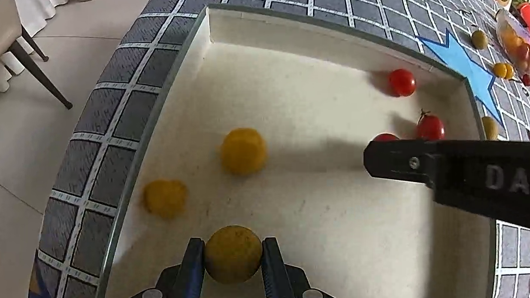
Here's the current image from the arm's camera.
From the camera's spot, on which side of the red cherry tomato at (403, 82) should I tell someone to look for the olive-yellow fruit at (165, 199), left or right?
Left
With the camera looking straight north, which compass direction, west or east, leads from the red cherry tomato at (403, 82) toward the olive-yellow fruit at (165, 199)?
West
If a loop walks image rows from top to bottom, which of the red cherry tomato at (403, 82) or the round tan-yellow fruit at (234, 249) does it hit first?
The red cherry tomato
